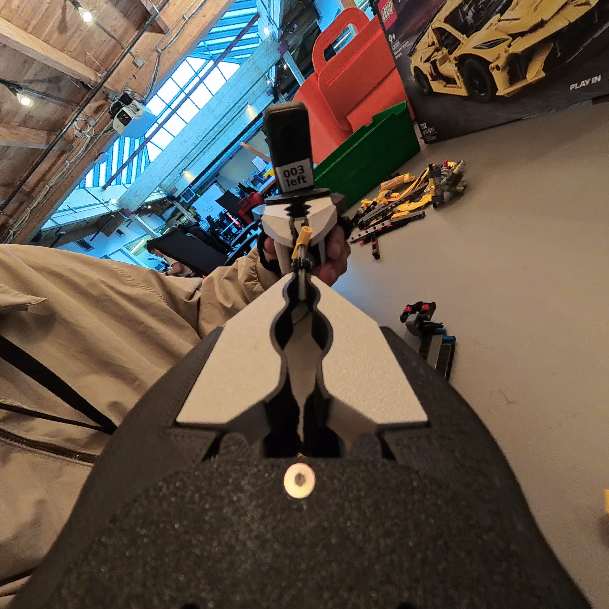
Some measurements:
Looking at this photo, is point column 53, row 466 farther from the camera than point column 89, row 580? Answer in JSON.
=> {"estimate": true}
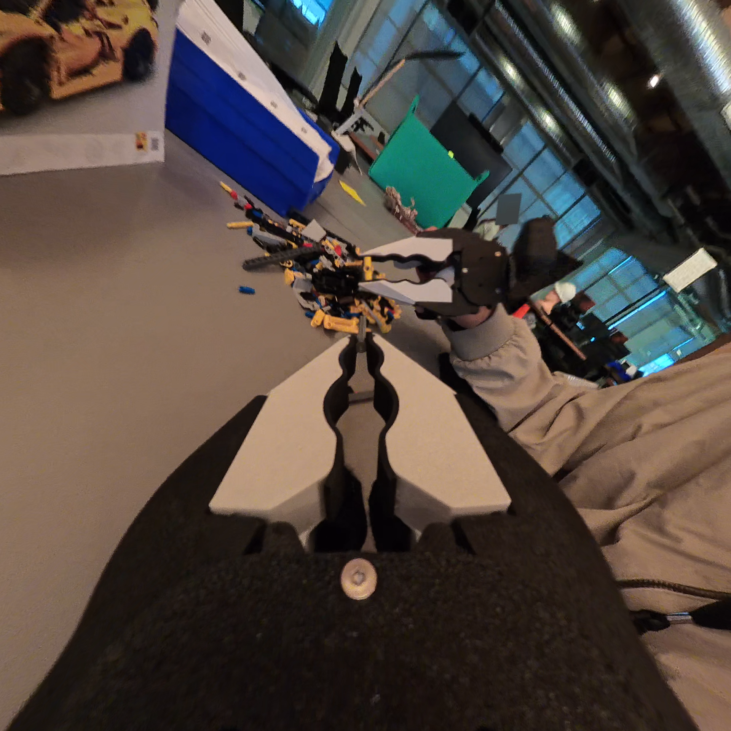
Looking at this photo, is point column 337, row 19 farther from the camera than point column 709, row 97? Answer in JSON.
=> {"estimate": true}
